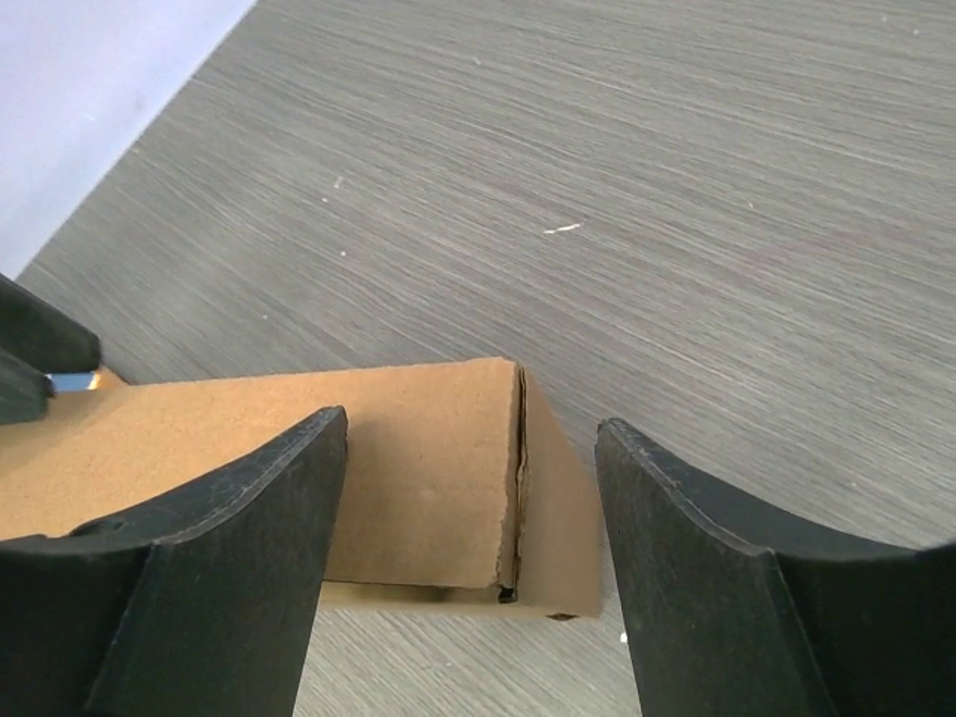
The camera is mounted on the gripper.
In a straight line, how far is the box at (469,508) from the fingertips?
~22 mm

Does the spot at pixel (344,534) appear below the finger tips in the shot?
yes

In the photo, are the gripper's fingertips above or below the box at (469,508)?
above

